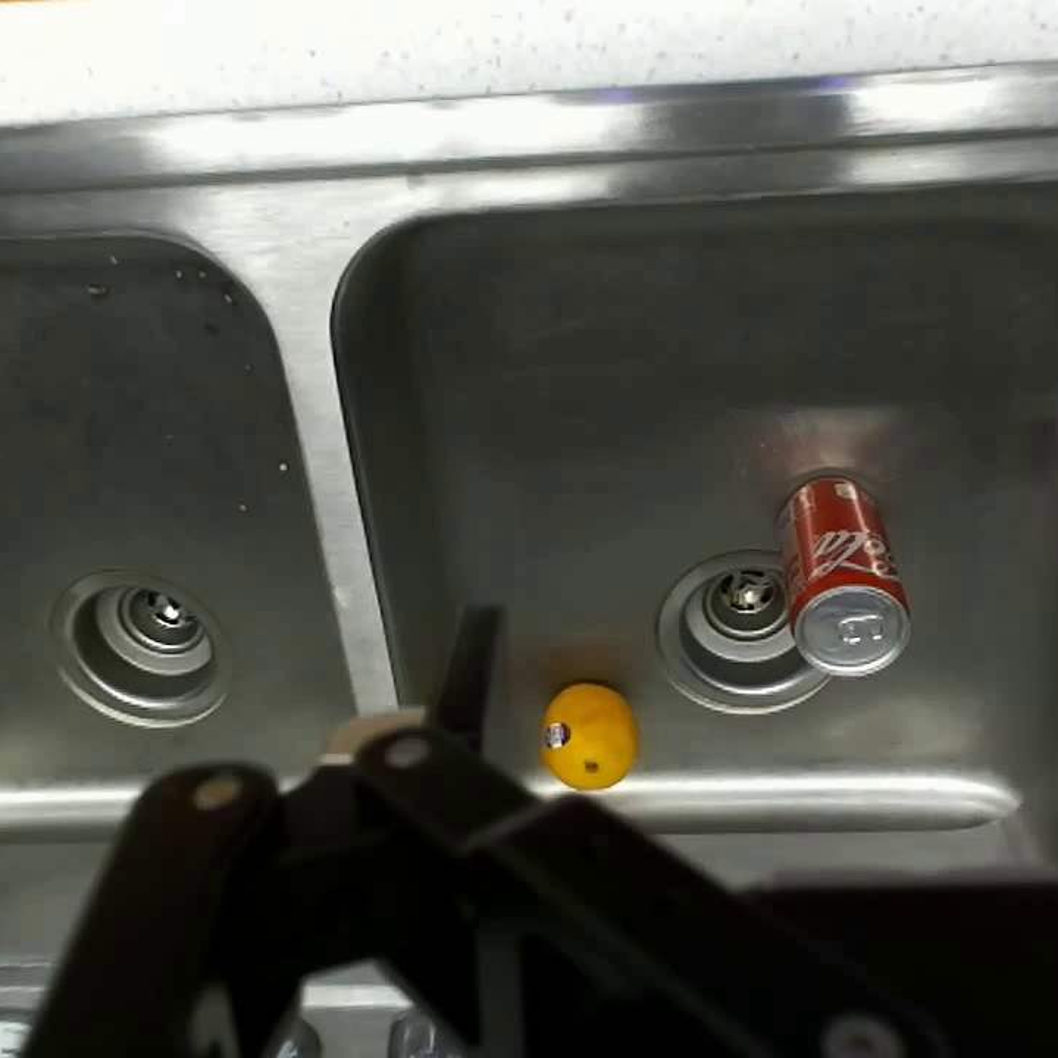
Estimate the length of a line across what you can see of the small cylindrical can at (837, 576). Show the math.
Actual size ≈ 5.2 cm
Opposite edges: (787, 587), (893, 566)
Apparent size = √((893 − 787)² + (587 − 566)²) = 108 px
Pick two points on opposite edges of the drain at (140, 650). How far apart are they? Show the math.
Actual size ≈ 11.3 cm
Opposite edges: (52, 617), (228, 683)
Apparent size = √((228 − 52)² + (683 − 617)²) = 188 px
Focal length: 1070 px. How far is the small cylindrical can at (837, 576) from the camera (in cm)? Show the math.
Depth = focal length × actual size / apparent size = 1070 × 5.2 / 108 = 51.5 cm
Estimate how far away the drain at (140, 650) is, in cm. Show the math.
Depth = focal length × actual size / apparent size = 1070 × 11.3 / 188 = 64.3 cm
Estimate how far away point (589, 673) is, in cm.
65.7
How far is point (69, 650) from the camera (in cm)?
67.6
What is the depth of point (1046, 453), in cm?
56.6
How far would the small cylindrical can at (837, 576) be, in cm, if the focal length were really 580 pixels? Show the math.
Depth = focal length × actual size / apparent size = 580 × 5.2 / 108 = 27.9 cm
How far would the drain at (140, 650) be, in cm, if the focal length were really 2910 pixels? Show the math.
Depth = focal length × actual size / apparent size = 2910 × 11.3 / 188 = 174.9 cm
